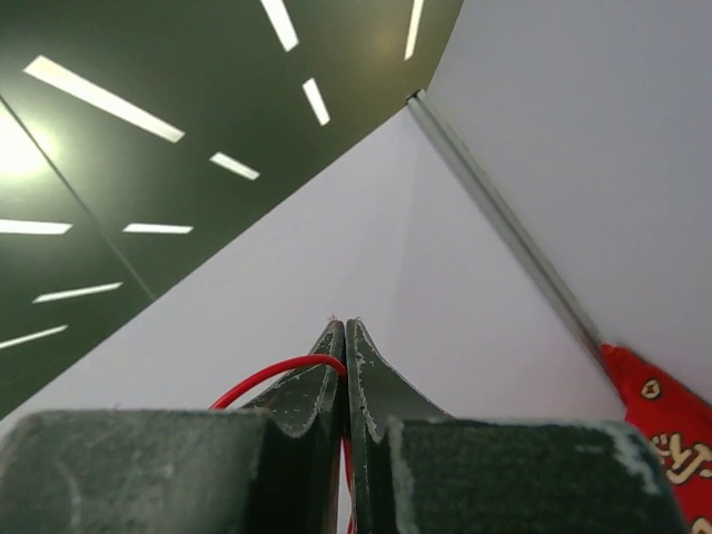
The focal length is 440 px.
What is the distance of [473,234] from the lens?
0.763 m

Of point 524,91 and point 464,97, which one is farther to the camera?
point 464,97

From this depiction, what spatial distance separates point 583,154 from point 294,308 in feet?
1.692

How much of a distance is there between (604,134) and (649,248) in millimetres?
141

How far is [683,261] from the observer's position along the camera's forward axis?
0.445 m

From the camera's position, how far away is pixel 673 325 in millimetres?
526

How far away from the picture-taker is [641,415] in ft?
2.024

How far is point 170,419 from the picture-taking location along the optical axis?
3.4 cm

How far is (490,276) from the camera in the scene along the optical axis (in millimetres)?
771

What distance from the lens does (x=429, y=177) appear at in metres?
0.754

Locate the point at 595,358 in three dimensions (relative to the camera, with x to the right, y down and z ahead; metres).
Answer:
(0.413, 0.151, 0.744)

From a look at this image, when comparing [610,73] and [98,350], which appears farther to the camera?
[98,350]

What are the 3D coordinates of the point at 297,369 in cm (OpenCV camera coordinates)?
(-1.4, 2.4, 10.6)

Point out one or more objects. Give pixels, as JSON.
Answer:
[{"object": "thin red cable", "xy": [267, 375]}]

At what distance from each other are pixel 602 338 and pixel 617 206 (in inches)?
13.27

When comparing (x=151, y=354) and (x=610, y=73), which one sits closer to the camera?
(x=610, y=73)

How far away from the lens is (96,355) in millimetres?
812

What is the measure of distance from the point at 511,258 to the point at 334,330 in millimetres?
695
